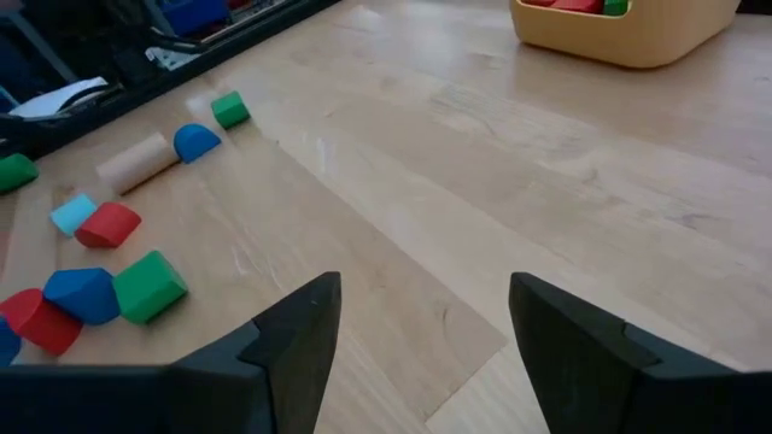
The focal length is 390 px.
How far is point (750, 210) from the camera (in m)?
0.17
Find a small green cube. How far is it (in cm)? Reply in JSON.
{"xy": [19, 172], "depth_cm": 42.4}
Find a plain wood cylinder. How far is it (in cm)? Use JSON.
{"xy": [148, 157], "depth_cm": 34.5}
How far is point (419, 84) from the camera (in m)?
0.34
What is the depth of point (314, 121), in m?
0.35
